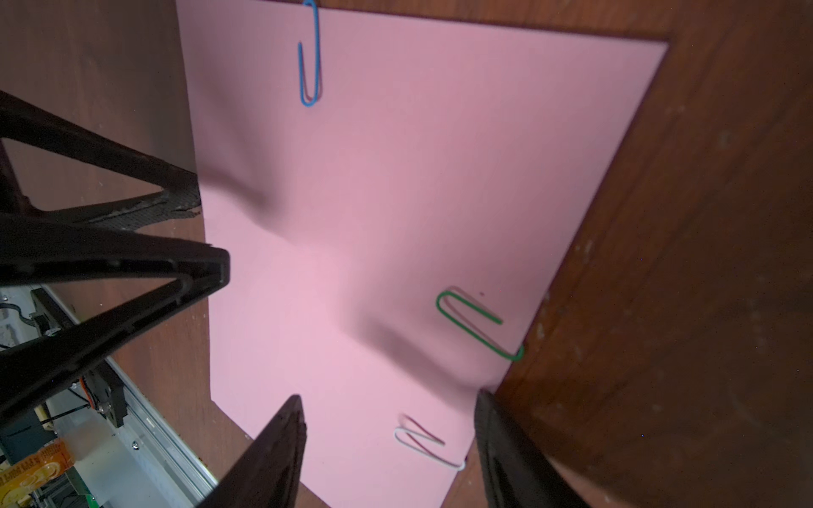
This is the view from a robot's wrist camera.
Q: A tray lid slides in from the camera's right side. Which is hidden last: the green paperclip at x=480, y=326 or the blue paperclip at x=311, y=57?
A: The blue paperclip
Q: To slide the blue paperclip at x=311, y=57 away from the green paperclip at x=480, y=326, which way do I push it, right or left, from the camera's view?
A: Left
